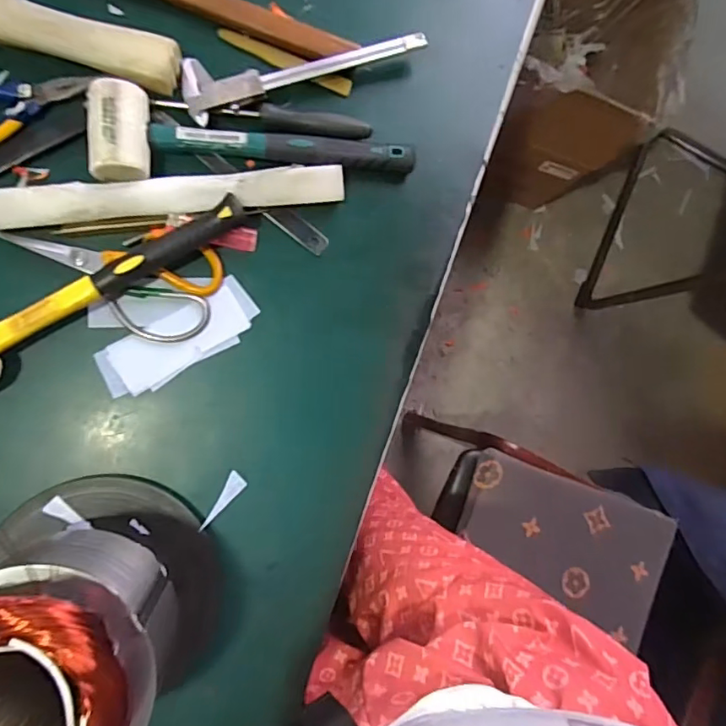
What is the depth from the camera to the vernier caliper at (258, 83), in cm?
49.1
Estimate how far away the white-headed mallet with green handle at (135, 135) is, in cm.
47.4
